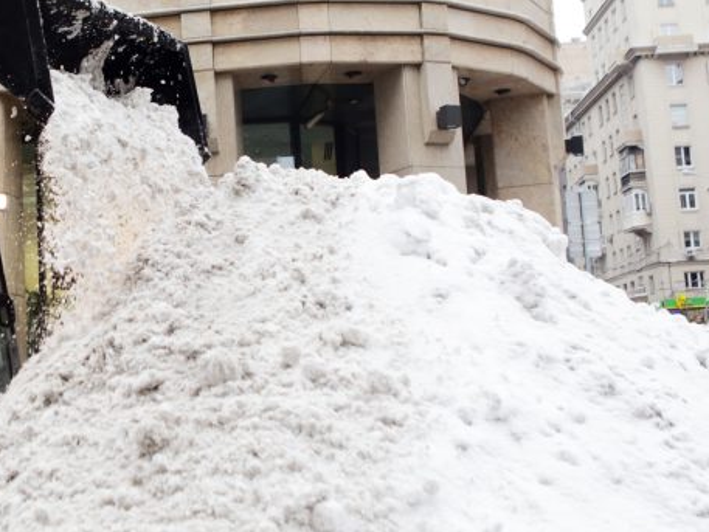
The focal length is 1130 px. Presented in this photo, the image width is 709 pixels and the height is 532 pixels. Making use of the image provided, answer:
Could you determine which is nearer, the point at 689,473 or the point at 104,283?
the point at 689,473

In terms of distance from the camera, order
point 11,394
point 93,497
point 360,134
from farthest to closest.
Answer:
point 360,134 > point 11,394 > point 93,497

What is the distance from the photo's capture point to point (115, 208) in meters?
6.46

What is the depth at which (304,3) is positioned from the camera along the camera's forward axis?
14568 mm

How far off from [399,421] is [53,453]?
1491 millimetres

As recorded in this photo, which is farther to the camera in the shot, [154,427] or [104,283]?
[104,283]

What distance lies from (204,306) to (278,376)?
2.81 ft

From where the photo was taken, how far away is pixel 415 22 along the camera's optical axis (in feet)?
49.1

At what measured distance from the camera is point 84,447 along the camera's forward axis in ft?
15.8

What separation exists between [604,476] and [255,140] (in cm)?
1234

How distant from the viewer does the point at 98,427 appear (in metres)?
4.95

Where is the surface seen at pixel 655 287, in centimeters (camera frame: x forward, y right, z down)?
(8393, 2088, 142)

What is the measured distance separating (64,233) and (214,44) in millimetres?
8652

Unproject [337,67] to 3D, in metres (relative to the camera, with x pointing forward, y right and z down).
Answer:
(14.95, -0.23, -2.62)

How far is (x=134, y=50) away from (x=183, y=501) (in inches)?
141

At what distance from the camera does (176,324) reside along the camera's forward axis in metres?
5.54

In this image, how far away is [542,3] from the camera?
56.4 feet

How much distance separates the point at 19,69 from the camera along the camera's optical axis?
6.04 metres

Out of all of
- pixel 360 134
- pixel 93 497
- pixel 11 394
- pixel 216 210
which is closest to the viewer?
pixel 93 497

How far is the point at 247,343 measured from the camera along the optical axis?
207 inches

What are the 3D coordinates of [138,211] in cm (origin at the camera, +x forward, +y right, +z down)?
(657, -127, -32)

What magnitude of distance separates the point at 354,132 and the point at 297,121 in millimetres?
851
